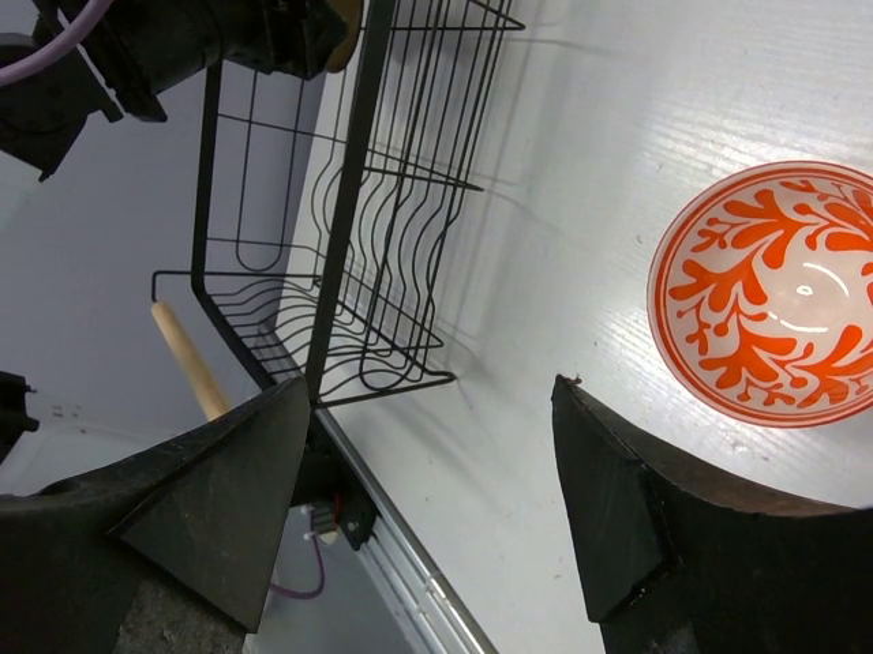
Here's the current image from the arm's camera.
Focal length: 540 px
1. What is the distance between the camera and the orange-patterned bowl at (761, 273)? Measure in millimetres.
272
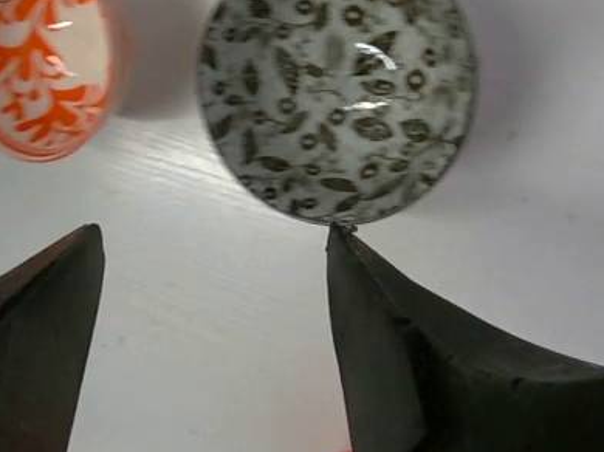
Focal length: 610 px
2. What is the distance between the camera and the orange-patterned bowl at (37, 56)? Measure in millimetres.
358
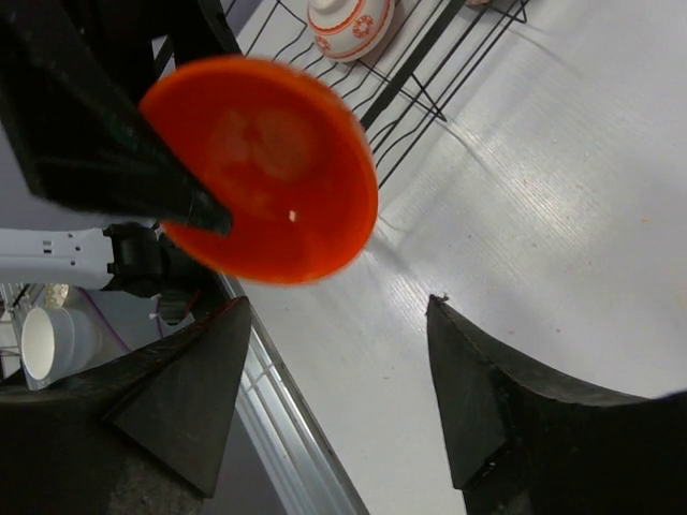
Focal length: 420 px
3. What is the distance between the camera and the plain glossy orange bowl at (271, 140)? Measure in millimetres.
200
